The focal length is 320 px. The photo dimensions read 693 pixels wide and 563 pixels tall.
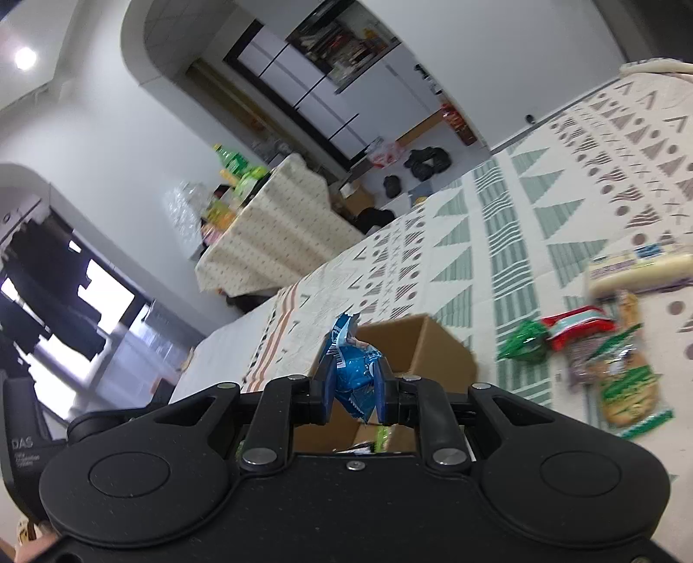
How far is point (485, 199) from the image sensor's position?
0.480 meters

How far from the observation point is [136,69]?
125.5 cm

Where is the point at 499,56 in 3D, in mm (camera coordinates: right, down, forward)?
(610, -967, 1014)

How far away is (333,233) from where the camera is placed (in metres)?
1.042

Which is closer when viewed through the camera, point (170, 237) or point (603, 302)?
point (603, 302)

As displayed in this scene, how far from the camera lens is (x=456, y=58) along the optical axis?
42.35 inches

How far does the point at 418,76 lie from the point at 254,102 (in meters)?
1.778

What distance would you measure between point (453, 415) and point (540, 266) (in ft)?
1.005

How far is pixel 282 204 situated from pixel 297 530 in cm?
100.6

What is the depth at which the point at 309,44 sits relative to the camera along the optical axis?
7.700 ft

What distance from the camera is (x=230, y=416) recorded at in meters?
0.078

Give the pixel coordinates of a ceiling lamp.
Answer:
(25, 57)

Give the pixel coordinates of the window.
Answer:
[98,299]

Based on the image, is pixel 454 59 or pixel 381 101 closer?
pixel 454 59

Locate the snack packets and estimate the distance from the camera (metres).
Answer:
[624,373], 0.154 metres

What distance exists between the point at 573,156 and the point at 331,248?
2.613ft

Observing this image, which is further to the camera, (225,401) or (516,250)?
(516,250)

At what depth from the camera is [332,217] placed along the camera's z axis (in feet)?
3.417

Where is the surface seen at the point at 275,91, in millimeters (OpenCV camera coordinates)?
(-815, -1977, 2808)

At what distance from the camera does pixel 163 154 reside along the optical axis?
158.5 cm
